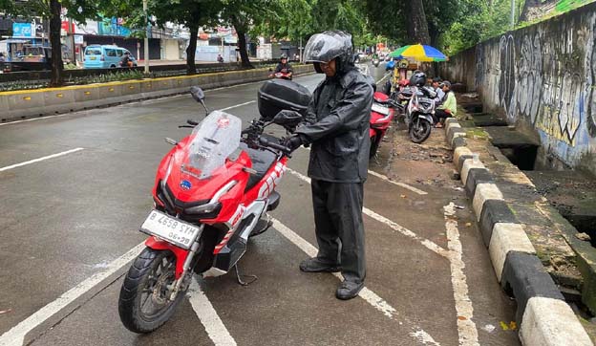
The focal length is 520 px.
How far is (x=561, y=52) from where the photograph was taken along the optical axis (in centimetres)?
819

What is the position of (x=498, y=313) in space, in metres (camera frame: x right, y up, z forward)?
(1.43, -1.00, 3.69)

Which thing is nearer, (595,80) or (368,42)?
(595,80)

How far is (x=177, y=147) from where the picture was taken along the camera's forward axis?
3453mm

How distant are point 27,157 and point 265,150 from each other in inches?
220

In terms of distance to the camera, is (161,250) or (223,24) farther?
(223,24)

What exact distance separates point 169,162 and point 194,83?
19.3 meters

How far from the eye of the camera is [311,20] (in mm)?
35750

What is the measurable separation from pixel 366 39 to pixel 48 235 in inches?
2802

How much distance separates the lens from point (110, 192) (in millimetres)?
6367

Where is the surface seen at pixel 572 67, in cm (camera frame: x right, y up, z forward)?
(401, 154, 756)

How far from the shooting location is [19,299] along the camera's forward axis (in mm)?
3697

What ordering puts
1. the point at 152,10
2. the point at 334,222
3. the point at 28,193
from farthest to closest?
the point at 152,10 > the point at 28,193 > the point at 334,222

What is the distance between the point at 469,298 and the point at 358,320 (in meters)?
0.94

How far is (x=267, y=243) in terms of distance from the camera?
4965 mm

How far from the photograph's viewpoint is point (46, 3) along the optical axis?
15570 millimetres

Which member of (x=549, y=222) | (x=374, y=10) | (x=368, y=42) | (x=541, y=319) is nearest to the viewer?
(x=541, y=319)

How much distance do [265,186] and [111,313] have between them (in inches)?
55.6

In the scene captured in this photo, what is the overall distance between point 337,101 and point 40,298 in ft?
8.46

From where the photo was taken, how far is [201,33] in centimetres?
6431

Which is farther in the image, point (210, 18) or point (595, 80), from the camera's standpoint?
point (210, 18)

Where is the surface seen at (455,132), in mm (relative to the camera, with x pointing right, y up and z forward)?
(3228, 834, 10648)

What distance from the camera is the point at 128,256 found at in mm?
4484
